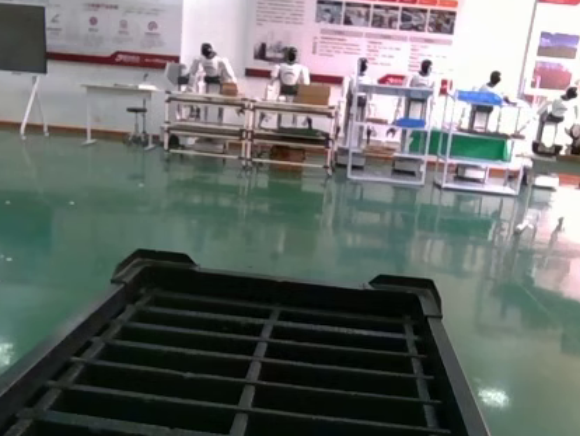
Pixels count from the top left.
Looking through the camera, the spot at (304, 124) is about 658.1 centimeters away.
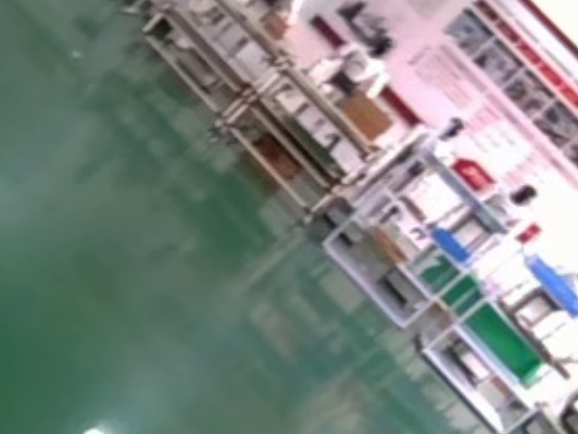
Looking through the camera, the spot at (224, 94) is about 660.6 centimeters away.
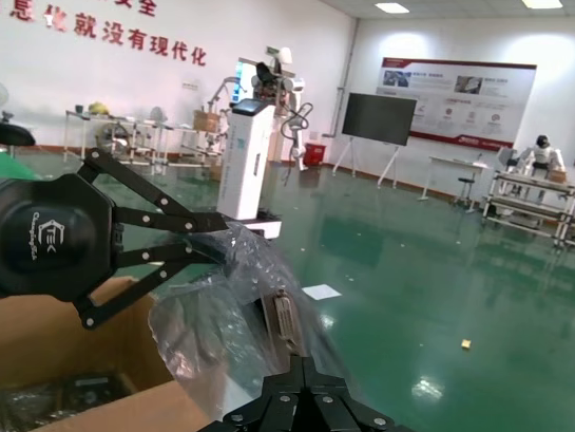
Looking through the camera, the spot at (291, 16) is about 681.2 centimeters away.
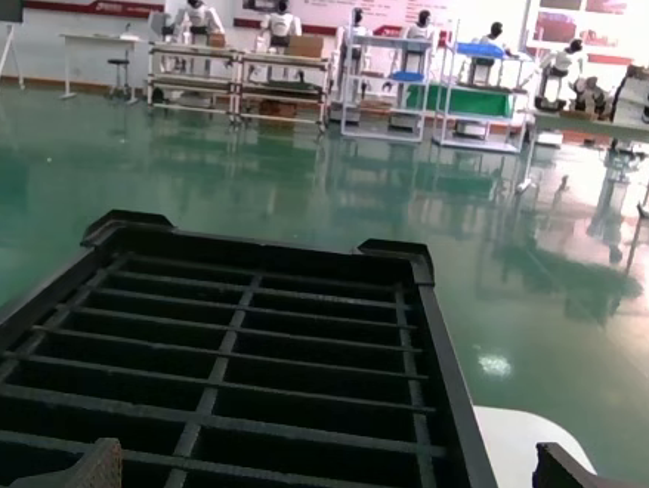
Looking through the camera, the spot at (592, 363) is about 234.0 centimeters away.
